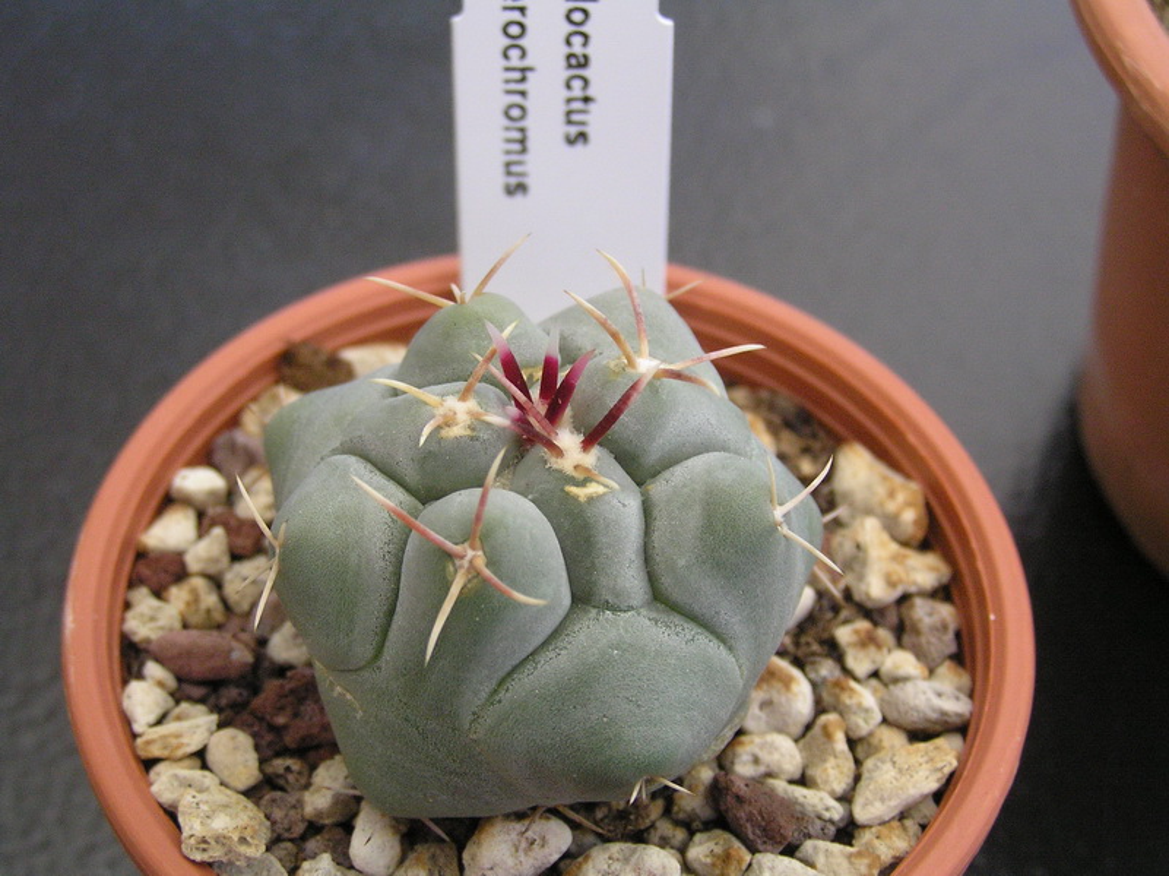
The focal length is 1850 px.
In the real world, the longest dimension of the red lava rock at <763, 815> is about 11 mm.
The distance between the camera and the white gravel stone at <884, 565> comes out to 175 mm.
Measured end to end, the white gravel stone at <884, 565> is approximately 11 mm.
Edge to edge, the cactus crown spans 42 mm.
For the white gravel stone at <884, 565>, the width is 7 mm.
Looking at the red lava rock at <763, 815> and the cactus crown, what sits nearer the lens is the cactus crown.
